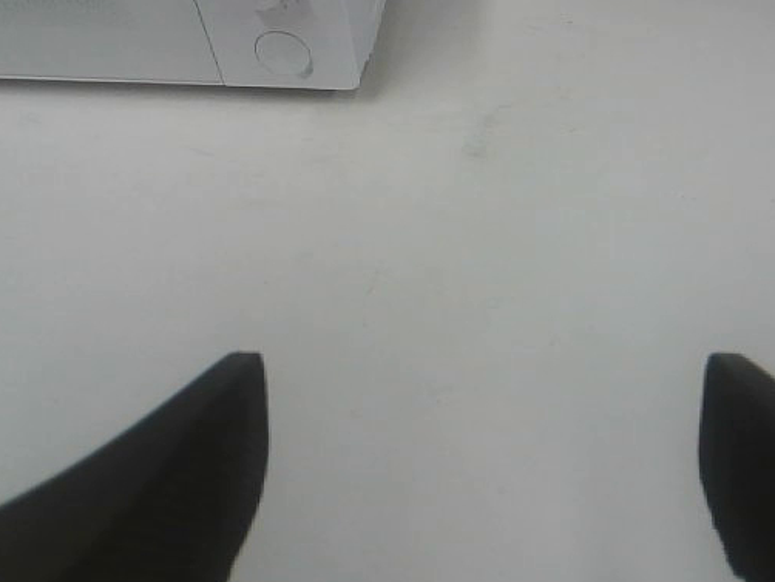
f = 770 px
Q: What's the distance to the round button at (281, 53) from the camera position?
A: The round button at (281, 53) sits about 0.509m away.
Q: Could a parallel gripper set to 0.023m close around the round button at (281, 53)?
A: nope
